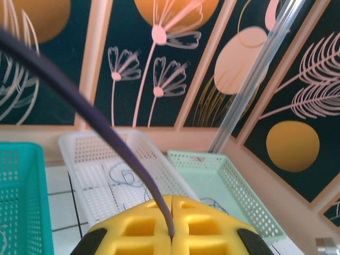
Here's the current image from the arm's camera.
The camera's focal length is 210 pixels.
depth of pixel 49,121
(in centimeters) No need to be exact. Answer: The depth is 56 cm.
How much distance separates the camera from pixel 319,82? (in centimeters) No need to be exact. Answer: Estimated at 65 cm.
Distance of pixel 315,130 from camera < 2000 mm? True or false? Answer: true
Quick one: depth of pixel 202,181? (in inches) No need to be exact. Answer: It's about 30 in away.
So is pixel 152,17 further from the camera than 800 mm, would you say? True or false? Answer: false
